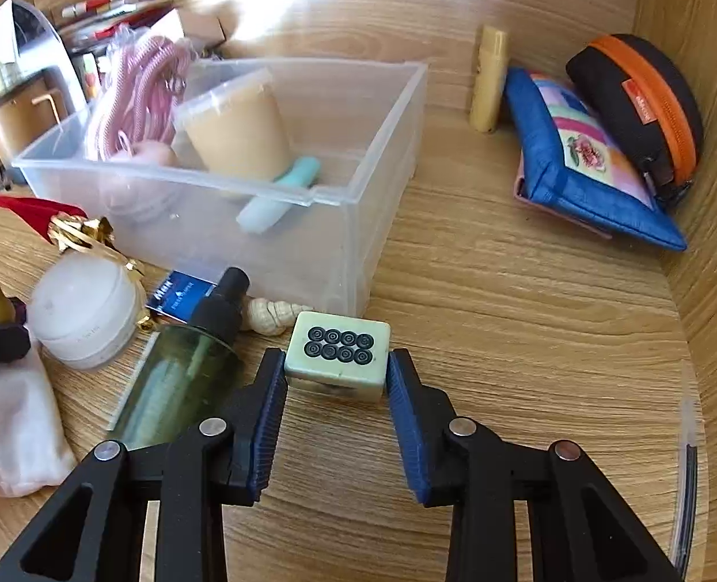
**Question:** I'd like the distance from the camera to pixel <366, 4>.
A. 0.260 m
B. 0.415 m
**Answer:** A.

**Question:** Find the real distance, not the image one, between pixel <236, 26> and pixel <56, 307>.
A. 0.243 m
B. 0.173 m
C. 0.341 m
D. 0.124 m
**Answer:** C.

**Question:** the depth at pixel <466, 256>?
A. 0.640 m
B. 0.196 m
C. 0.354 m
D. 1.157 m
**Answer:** B.

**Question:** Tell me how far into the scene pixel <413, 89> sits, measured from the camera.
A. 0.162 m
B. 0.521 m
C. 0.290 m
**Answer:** A.

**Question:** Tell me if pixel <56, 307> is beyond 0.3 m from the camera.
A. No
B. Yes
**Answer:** A.

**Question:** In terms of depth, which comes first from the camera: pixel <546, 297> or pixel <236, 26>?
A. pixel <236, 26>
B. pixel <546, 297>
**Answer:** B.

